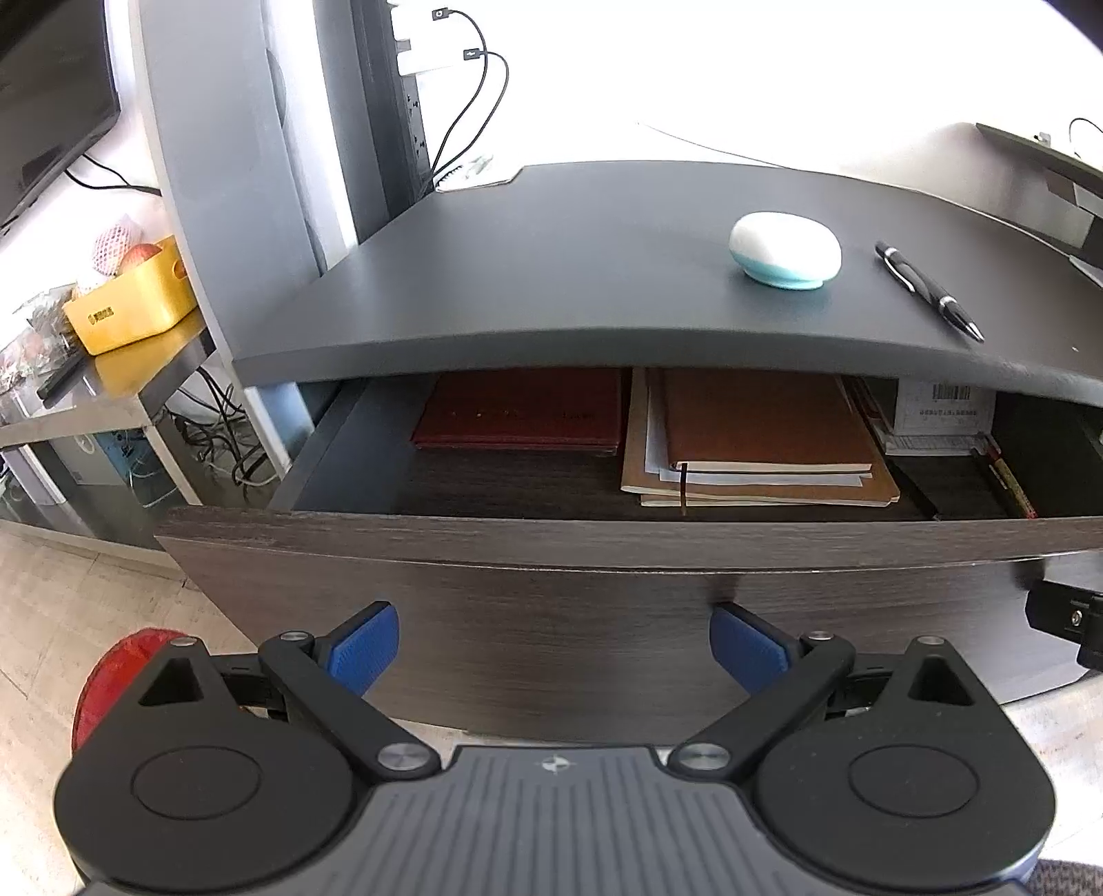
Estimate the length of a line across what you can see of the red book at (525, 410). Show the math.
Physical size ≈ 14.8 cm
Edges: (424, 410), (622, 410)
Apparent size = 622 − 424 = 198 px
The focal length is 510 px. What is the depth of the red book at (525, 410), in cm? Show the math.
Distance = focal length × physical size / apparent size = 510 × 14.8 / 198 = 38.1 cm
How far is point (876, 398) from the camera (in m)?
0.35
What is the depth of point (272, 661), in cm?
8.0
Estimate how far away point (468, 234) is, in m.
0.32
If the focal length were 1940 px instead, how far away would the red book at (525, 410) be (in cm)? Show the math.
Distance = focal length × physical size / apparent size = 1940 × 14.8 / 198 = 145.0 cm
